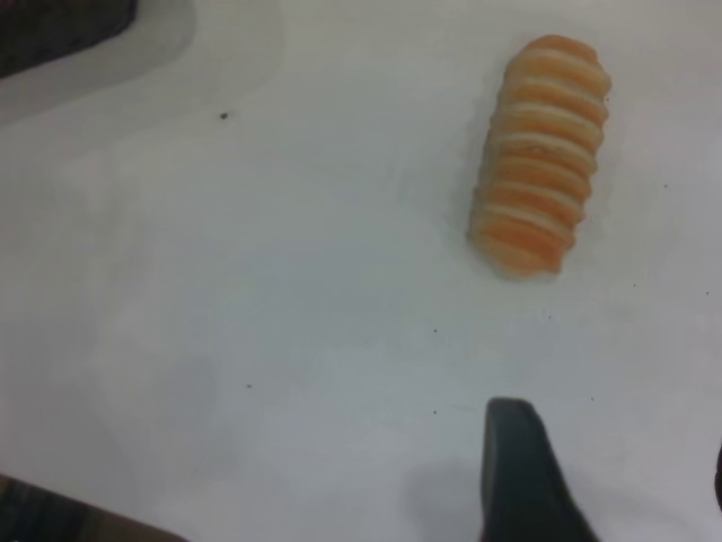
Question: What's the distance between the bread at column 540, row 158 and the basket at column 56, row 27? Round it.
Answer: Approximately 32 centimetres

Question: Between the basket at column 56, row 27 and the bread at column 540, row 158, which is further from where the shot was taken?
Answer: The basket

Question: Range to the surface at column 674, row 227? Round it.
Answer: Approximately 41 centimetres

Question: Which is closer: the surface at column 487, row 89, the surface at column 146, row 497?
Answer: The surface at column 146, row 497

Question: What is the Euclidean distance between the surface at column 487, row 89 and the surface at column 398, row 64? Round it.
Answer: Approximately 6 centimetres

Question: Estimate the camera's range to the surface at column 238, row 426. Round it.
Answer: Approximately 39 centimetres

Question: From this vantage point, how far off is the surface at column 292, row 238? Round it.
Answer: Approximately 42 centimetres

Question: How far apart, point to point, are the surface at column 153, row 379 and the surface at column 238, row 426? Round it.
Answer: Approximately 6 centimetres

